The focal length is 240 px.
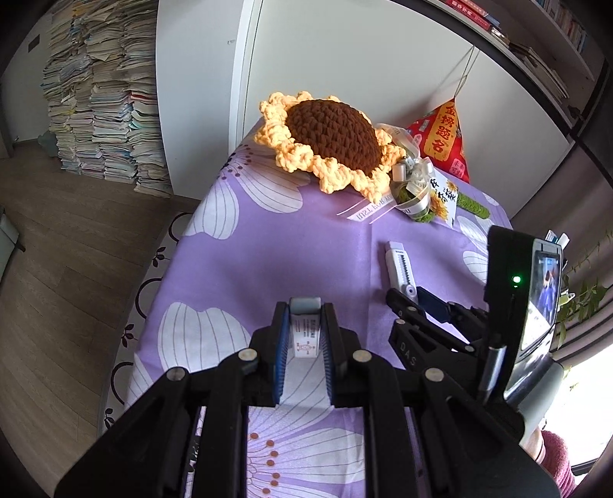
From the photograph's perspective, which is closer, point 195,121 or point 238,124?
point 195,121

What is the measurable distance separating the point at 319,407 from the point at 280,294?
0.10 metres

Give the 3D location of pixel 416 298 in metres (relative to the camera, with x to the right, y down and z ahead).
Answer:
(0.109, 0.049, 0.215)

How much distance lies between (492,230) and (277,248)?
180 mm

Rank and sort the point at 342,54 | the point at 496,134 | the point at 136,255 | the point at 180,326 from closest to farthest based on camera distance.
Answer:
the point at 180,326 < the point at 342,54 < the point at 496,134 < the point at 136,255

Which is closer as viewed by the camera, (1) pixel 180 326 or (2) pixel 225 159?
(1) pixel 180 326

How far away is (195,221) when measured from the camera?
8.61 inches

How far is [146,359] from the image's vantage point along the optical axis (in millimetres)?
137

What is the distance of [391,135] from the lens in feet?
0.99

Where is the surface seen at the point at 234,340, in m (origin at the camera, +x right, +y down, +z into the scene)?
(-0.056, 0.071, 0.168)

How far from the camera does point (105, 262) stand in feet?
2.11

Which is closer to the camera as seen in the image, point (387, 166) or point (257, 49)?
point (387, 166)

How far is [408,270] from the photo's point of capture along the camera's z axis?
230mm

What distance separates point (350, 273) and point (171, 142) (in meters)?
0.67

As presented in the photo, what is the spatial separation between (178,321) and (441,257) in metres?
0.30

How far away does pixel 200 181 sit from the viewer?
71.0 cm

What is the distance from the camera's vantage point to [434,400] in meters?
0.05

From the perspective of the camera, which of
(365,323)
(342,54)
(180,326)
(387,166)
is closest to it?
(180,326)

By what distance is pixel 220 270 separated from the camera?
198 millimetres

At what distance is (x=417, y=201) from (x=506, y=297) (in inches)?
8.00

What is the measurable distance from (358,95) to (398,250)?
45.4cm

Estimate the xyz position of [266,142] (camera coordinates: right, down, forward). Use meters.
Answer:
(-0.045, -0.120, 0.244)

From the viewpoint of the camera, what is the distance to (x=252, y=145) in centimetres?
30.5
